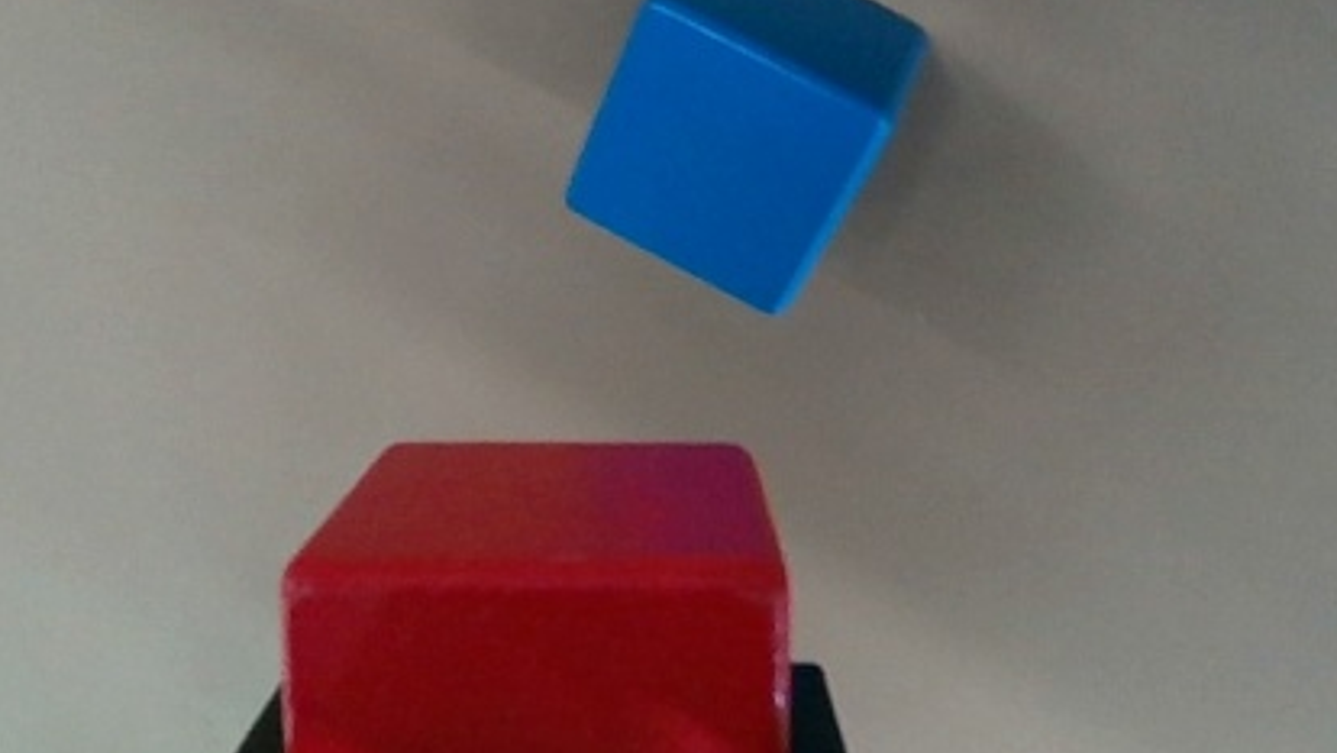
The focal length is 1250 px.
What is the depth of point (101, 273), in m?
0.367
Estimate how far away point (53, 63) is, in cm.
33.5
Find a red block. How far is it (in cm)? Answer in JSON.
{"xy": [534, 686], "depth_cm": 12.2}
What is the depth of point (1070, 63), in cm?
24.9
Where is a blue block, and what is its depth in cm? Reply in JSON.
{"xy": [744, 127], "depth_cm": 22.7}
